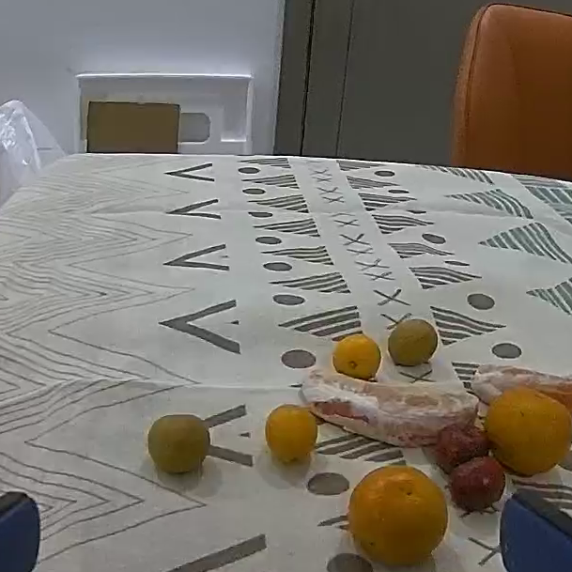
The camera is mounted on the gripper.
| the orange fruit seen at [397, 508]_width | 3.7 cm |
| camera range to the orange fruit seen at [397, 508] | 24.8 cm |
